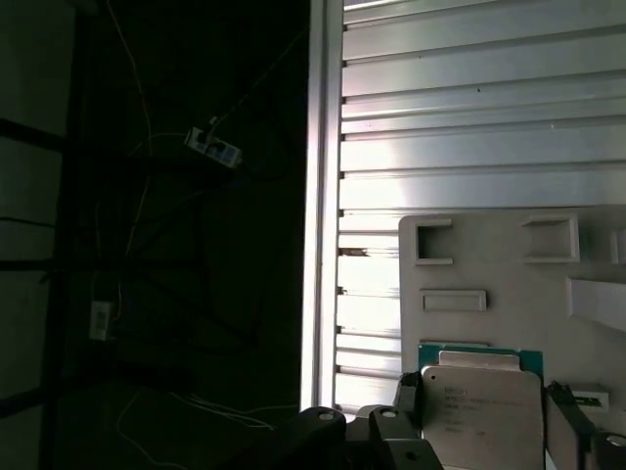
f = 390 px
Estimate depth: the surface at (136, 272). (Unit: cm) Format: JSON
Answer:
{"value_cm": 140.8}
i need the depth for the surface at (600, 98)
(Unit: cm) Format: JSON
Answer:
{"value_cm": 32.5}
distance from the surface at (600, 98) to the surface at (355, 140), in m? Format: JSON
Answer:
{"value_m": 0.209}
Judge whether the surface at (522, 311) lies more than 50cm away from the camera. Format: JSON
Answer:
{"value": false}
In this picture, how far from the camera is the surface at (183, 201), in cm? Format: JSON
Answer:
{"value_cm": 136.9}
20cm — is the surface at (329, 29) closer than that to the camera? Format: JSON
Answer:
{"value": false}
